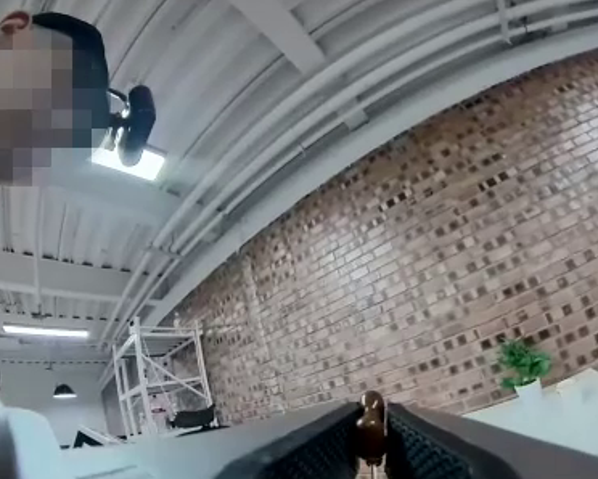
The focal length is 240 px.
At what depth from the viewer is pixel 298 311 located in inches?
62.34

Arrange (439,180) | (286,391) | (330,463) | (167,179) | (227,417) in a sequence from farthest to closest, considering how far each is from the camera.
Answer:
(167,179) → (227,417) → (286,391) → (439,180) → (330,463)

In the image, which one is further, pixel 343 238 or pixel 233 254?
pixel 233 254

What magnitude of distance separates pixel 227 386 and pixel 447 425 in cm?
232.6

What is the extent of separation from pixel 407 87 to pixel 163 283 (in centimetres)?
359.1

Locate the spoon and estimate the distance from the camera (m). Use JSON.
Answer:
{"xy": [372, 436], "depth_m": 0.077}

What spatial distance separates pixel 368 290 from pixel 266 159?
107.5 cm

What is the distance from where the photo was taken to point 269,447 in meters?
0.058

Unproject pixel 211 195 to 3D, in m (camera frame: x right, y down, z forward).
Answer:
(-0.769, -0.392, 2.225)

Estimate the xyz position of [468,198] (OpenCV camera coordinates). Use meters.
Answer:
(0.836, -0.246, 1.043)

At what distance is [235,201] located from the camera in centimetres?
197.1

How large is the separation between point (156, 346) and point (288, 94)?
2.681 metres

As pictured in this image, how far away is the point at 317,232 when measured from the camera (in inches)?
65.14

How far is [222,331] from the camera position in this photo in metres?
2.122

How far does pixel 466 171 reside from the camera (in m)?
1.089

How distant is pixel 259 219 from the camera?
2.121m

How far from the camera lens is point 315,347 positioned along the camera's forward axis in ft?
4.639

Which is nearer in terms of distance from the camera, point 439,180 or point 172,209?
point 439,180
